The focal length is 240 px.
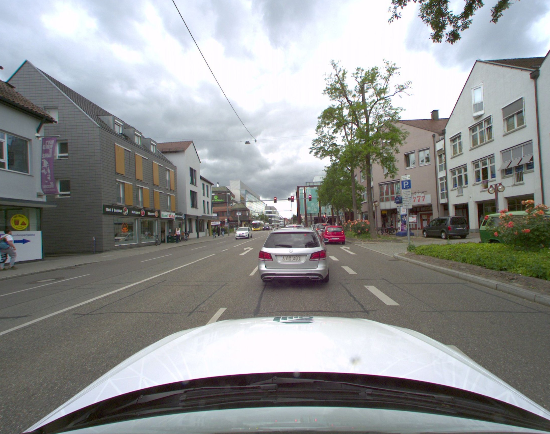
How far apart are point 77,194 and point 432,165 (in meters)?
36.7

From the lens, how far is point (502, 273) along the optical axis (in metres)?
5.57

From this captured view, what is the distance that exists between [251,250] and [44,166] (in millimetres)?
11970

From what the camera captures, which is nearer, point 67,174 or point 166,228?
point 67,174

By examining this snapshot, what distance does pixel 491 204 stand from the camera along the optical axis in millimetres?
24205

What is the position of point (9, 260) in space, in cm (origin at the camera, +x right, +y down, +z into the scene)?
(-1130, 184, 1120)

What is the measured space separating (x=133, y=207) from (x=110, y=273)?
14.8 m

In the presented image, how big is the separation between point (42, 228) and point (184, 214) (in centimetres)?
1679

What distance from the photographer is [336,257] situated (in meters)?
11.1

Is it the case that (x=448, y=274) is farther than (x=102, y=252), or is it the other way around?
(x=102, y=252)

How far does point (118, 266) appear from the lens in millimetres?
10984

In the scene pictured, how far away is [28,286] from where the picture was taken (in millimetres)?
7751

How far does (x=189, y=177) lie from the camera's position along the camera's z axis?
111 feet

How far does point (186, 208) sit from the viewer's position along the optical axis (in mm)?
32668

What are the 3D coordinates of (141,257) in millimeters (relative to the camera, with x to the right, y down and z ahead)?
(-7686, 2333, 14702)

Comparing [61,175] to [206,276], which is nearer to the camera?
[206,276]

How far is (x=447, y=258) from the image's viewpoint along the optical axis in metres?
7.98

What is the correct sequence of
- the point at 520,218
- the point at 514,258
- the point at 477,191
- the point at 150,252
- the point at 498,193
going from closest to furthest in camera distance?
1. the point at 514,258
2. the point at 520,218
3. the point at 150,252
4. the point at 498,193
5. the point at 477,191

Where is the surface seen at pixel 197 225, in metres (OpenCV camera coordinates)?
(-11.35, 1.23, 37.16)

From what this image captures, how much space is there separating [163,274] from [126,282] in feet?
3.59

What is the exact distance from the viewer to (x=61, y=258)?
1582 cm

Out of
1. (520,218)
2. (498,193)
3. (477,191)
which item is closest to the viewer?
(520,218)

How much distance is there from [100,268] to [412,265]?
40.5 feet
